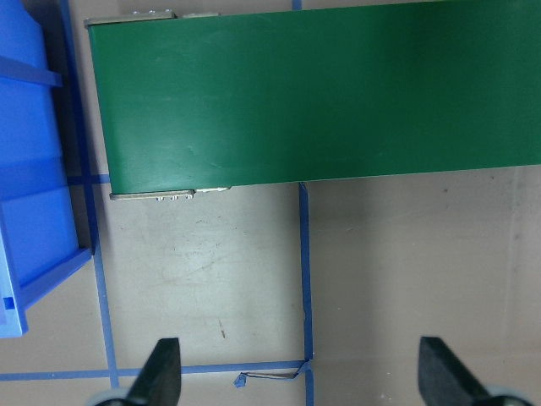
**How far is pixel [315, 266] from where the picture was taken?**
The estimated depth of pixel [315, 266] from the camera is 46.5 centimeters.

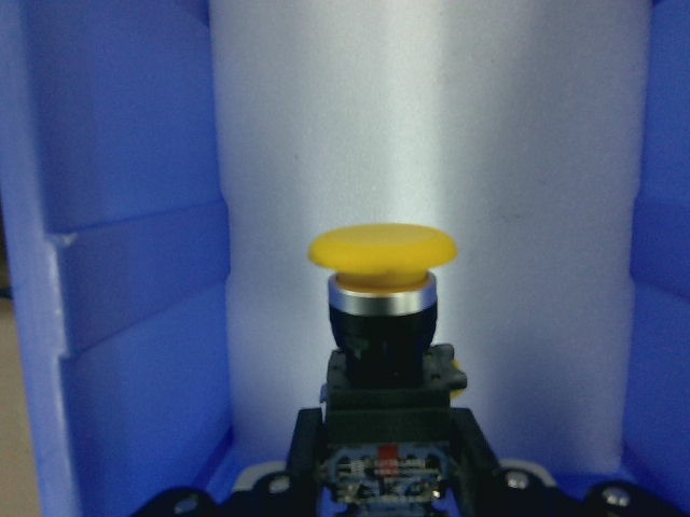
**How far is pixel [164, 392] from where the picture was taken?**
The estimated depth of pixel [164, 392] from the camera is 18.2 centimeters.

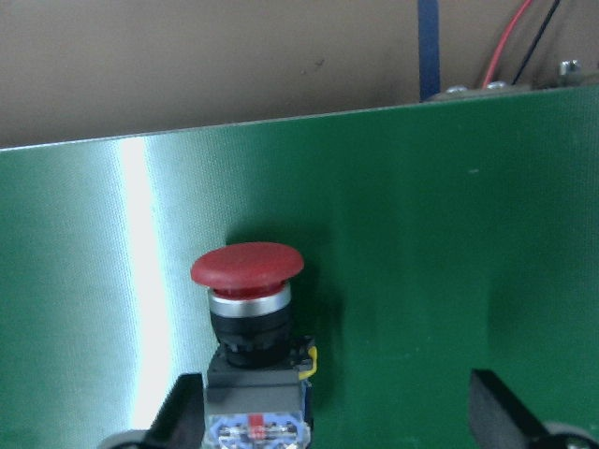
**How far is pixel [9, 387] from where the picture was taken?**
The estimated depth of pixel [9, 387] from the camera is 18.8 centimeters.

